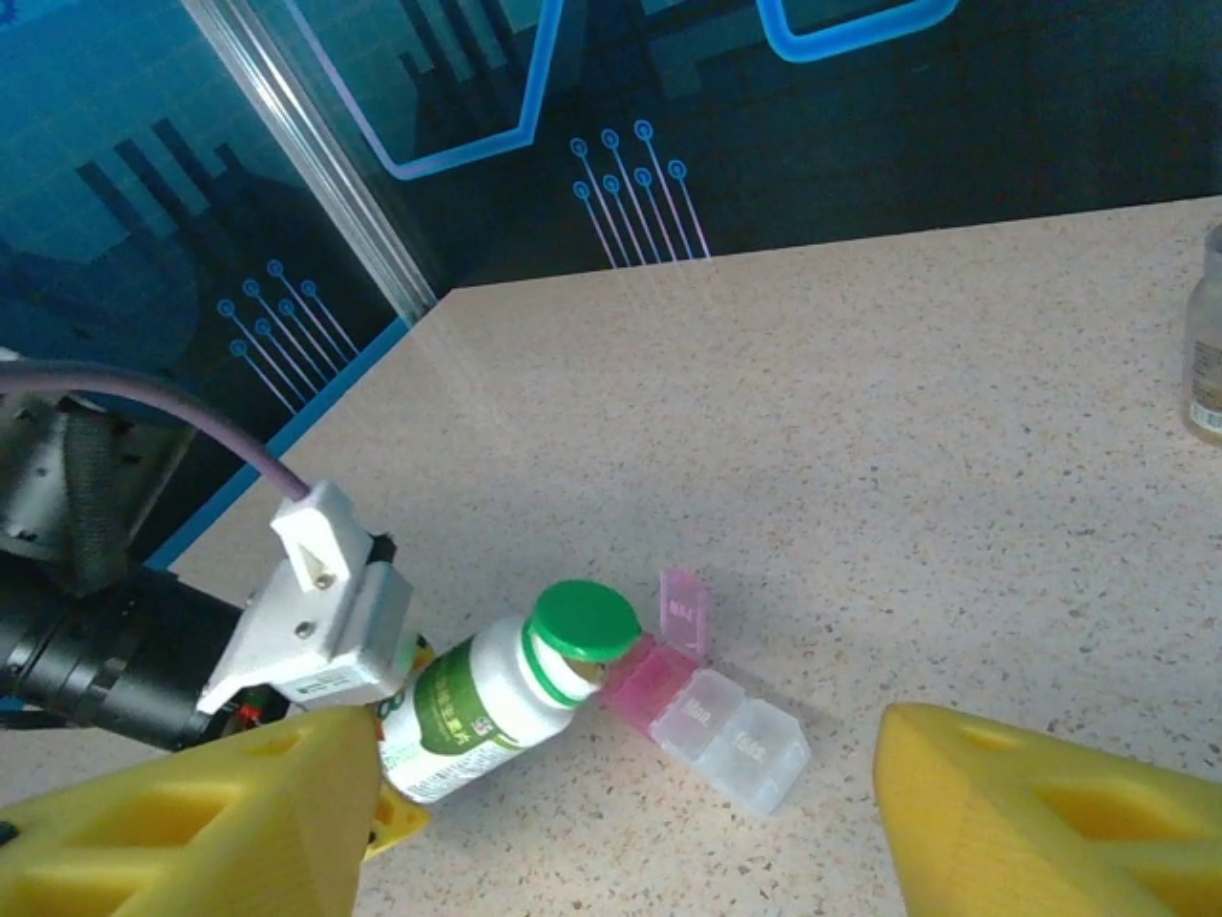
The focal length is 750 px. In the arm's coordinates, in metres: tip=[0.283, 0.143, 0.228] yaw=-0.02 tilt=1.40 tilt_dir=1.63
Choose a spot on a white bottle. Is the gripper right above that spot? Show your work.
White bottle: pixel (480, 698)
Where the gripper would land: below the image
Error right in the image ≈ -0.105 m
Error up in the image ≈ 0.111 m
Image right, in the arm's axes = (cos(yaw), sin(yaw)) = (cos(-0.02), sin(-0.02)) = (1.000, -0.020)
Image up, in the arm's axes = (-sin(yaw), cos(yaw)) = (0.020, 1.000)
Move = error right × image right + error up × image up = -0.105 × (1.000, -0.020) + 0.111 × (0.020, 1.000) = (-0.103, 0.113) m
Target = tip + move = (0.283, 0.143) + (-0.103, 0.113) = (0.180, 0.256) m
Distance to move = √((-0.103)² + 0.113²) = 0.153 m
Lined up (within 0.02 m)? 0.153 ≥ 0.02, so no
